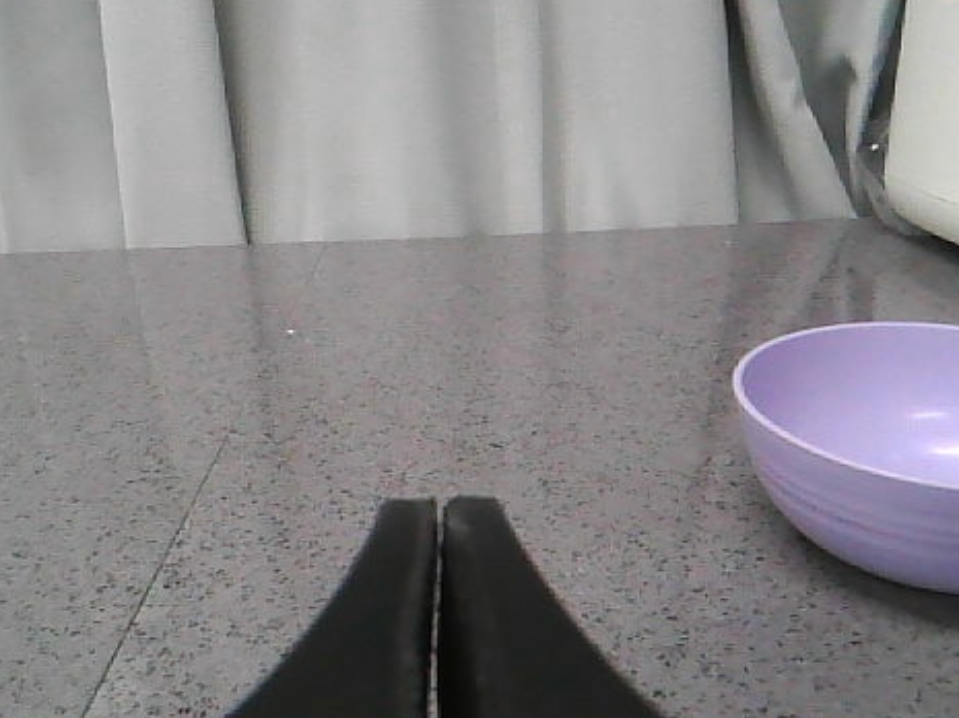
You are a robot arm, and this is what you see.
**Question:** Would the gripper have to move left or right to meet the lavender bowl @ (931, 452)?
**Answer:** Right.

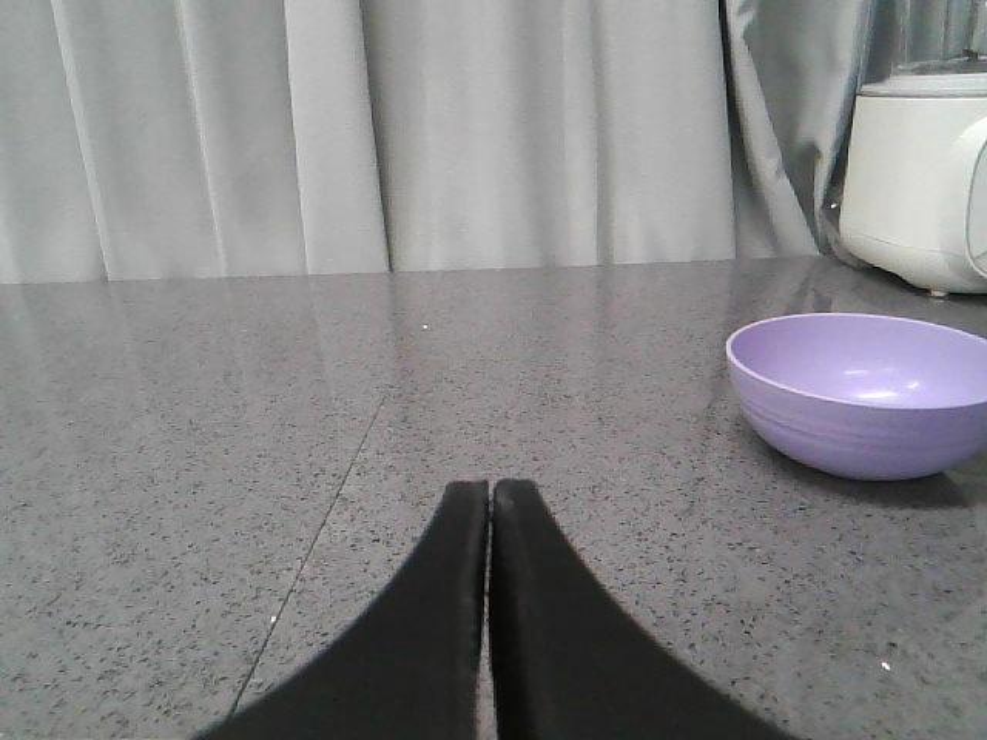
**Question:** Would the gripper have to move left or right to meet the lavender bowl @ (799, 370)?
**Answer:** Right.

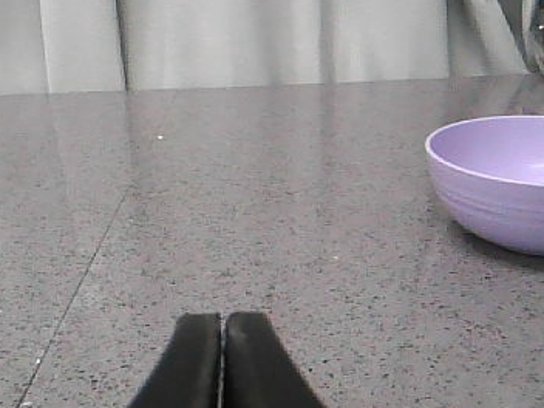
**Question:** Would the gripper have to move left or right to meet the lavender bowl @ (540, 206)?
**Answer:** Right.

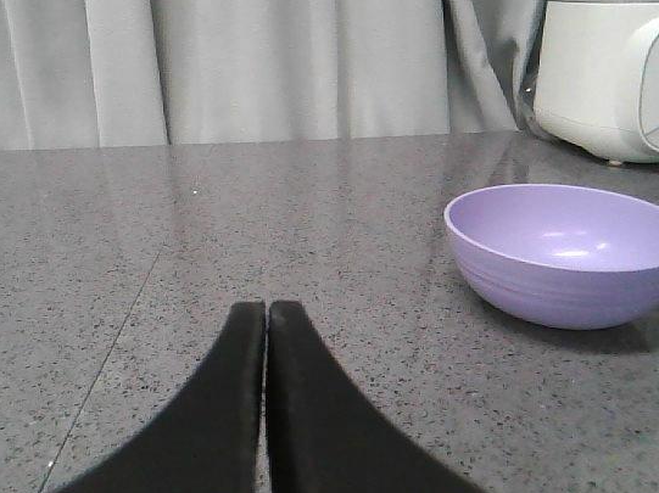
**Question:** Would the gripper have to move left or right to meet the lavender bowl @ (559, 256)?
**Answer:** Right.

